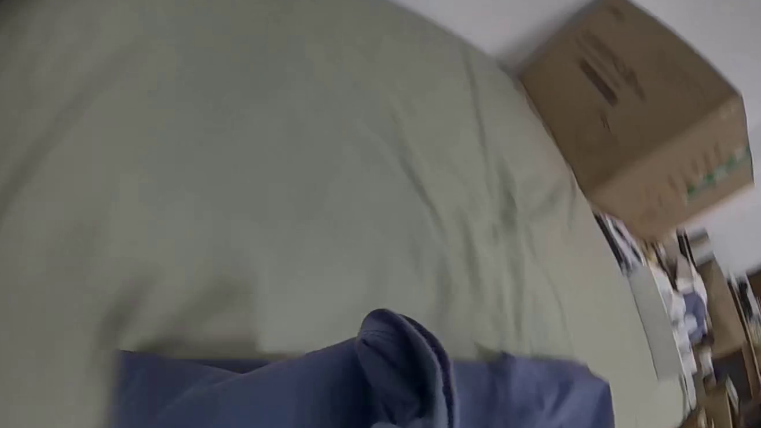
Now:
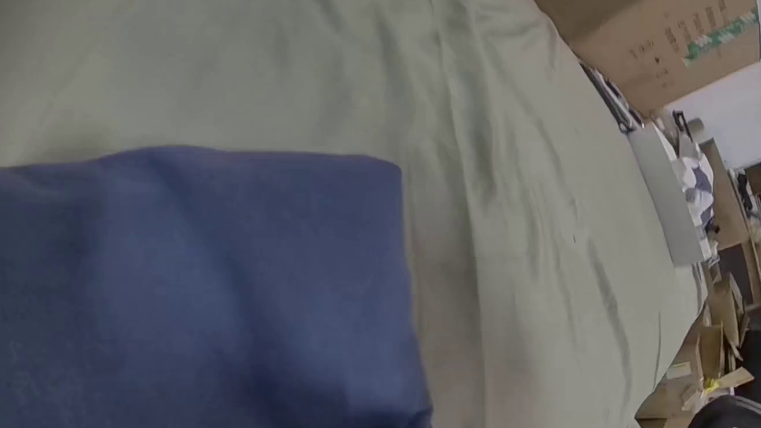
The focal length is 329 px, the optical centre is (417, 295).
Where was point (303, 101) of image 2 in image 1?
[431, 297]
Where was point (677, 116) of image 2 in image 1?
[680, 237]
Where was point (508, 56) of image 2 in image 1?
[539, 234]
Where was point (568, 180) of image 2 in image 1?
[570, 331]
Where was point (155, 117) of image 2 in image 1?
[359, 300]
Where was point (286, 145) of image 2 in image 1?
[425, 326]
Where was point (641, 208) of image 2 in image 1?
[631, 338]
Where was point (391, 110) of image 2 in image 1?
[472, 301]
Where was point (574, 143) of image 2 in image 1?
[578, 299]
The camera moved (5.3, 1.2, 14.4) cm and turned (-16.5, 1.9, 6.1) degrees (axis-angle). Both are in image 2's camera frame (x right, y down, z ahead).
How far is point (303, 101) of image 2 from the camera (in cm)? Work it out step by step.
Same point in image 1: (431, 297)
Lens distortion: too large to triangulate
Depth by eye ≈ 13.5 cm
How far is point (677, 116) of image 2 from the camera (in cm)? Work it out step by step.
Same point in image 1: (680, 237)
Lens distortion: too large to triangulate
Depth by eye ≈ 102.2 cm
